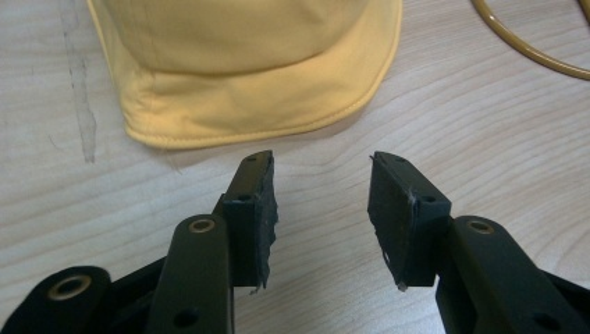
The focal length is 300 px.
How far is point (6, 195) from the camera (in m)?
0.152
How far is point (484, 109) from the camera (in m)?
0.181
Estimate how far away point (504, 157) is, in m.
0.170
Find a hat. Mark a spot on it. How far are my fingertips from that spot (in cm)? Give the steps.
Where the fingertips would meet: pixel (320, 187), depth ~ 11.4 cm
Hat: pixel (237, 71), depth ~ 13.5 cm
Ahead = object depth - fingertip depth = 13.5 - 11.4 = 2.1 cm
Right of the fingertips ~ -3.6 cm
Down from the fingertips ~ -5.0 cm
Distance = sqrt(ahead**2 + right**2 + down**2) = sqrt(2.1**2 + (-3.6)**2 + (-5.0)**2) = 6.5 cm
